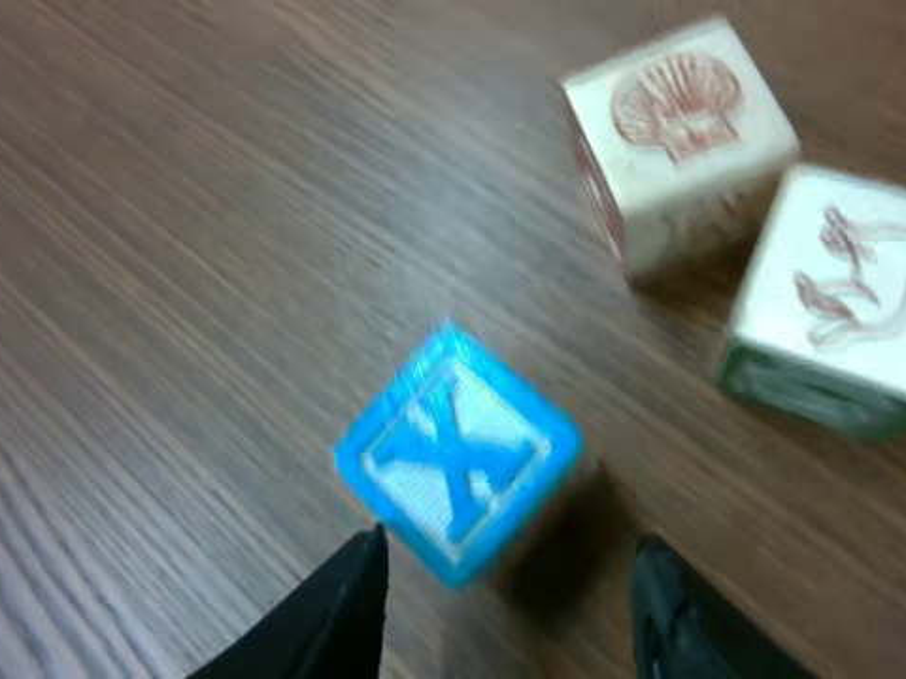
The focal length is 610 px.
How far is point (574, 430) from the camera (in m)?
0.090
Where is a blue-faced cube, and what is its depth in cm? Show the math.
Pixel: (459, 451)
Endpoints: (391, 530), (523, 381)
Span in pixels = √((523 − 391)² + (530 − 381)²) = 199 px
Physical span ≈ 3.0 cm
Depth = focal length × physical span ÷ span in pixels = 610 × 3.0 ÷ 199 = 9.2 cm
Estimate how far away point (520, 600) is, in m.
0.113
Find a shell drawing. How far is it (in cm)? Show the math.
Pixel: (676, 100)
Endpoints: (618, 131), (738, 84)
Span in pixels = √((738 − 618)² + (131 − 84)²) = 129 px
Physical span ≈ 2.1 cm
Depth = focal length × physical span ÷ span in pixels = 610 × 2.1 ÷ 129 = 9.9 cm
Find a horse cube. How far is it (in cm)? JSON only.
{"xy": [852, 327], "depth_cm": 8.6}
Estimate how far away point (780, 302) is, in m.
0.090
